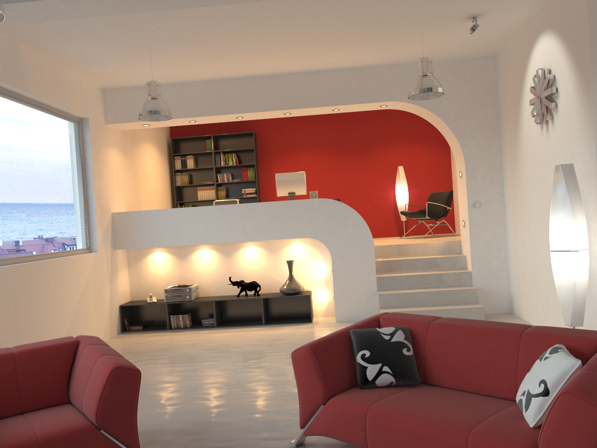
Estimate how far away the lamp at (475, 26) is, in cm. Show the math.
Opposite edges: (476, 16), (472, 34)
Actual span: about 19.7 cm
Span in the image = sqrt((476 - 472)^2 + (34 - 16)^2) = 18 px
Focal length: about 520 px
Distance from the camera = focal length * actual span / span in the image = 520 * 19.7 / 18 = 569.1 cm
